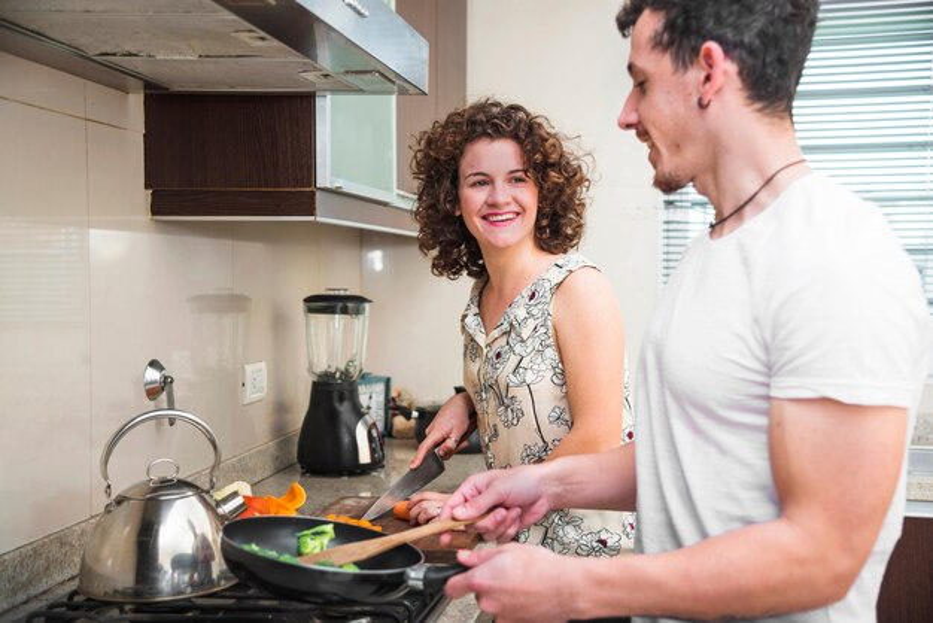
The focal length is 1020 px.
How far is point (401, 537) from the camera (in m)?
1.752
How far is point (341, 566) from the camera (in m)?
1.061
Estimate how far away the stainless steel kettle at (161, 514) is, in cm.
129.0
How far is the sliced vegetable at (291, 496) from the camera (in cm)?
175.4
